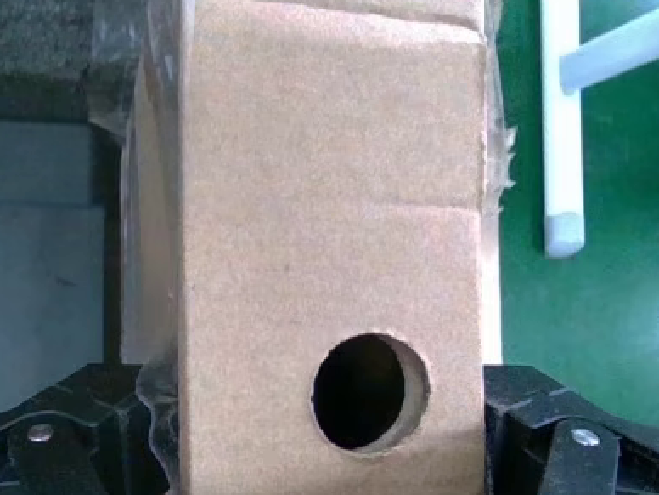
Operator: Distance of the spot at pixel (0,189) from the lens? No need to be exact. Write numbers in words.
Robot: Three hundred fifty-eight millimetres.
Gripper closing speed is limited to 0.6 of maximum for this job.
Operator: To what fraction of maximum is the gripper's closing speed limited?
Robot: The closing speed is limited to 0.6 of maximum.
Operator: Give me the range from the camera to the box at (326,199). No need to be exact. Write numbers in words.
Robot: One hundred twenty millimetres.
Operator: The spot at pixel (235,162) further away than the spot at pixel (11,182)? Answer yes or no.
Robot: No.
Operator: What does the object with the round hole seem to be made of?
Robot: Brown cardboard
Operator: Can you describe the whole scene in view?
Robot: A brown box with a round hole in its face sits between two black gripper fingers, with clear tape along its edges. To the right is a green floor with a white tubular frame that has a grey end cap. On the left are dark grey surfaces.
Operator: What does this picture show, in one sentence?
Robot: It shows a close-up of a taped brown box with a round hole, positioned between the black jaws of a gripper above a green floor.
